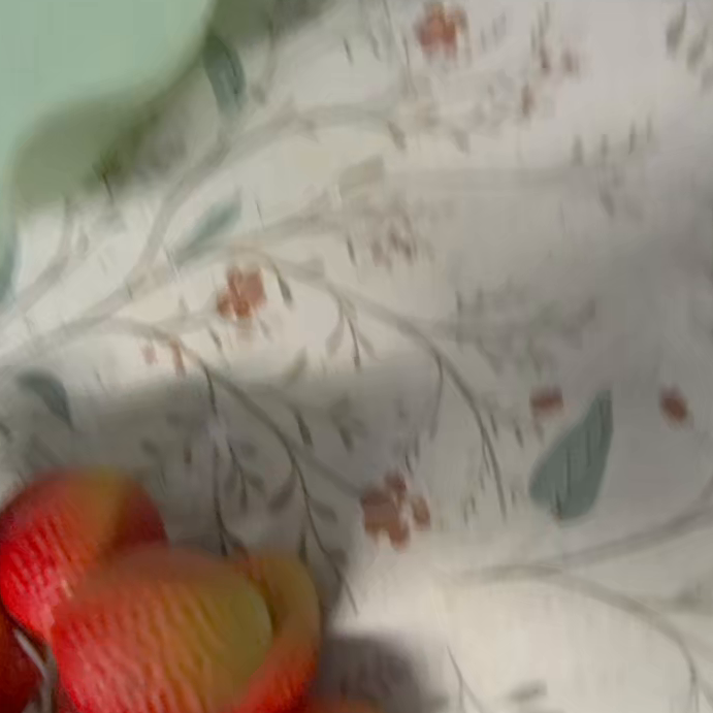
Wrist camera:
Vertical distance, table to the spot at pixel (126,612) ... 7.0 centimetres
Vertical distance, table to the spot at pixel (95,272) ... 0.0 centimetres
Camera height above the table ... 18.0 centimetres
